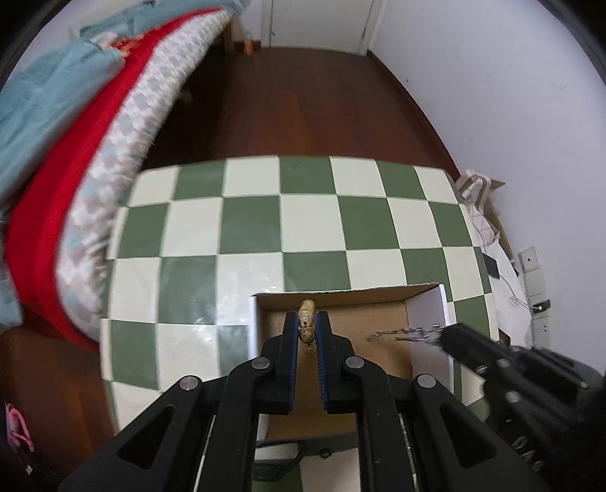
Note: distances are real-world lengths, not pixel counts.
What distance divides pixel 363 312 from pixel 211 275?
17.7 cm

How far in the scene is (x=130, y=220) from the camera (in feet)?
0.839

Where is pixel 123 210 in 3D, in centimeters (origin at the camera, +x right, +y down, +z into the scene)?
(-26.6, -6.7, 25.9)

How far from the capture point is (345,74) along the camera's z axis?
49.81 inches

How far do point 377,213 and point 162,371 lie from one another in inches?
13.21

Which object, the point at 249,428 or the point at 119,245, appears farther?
the point at 119,245

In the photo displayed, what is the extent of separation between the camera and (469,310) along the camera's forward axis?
0.271 metres

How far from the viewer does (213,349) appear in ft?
0.721

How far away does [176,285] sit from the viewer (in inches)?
9.36

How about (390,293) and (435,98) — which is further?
(435,98)

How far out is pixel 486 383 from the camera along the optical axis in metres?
0.080

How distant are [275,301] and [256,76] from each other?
153.9 cm

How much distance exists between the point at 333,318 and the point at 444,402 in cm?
19.3

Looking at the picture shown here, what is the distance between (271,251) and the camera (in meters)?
0.266

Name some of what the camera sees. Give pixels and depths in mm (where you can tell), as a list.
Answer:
- chain (405,334)
- tan beaded bracelet (305,327)
- green-and-cream checkered table (303,220): 285 mm
- open cardboard box (425,309): 220 mm

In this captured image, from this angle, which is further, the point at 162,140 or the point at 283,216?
the point at 162,140

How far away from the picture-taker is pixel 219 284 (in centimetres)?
24.5

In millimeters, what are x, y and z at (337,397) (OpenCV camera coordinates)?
(11, 47, 67)
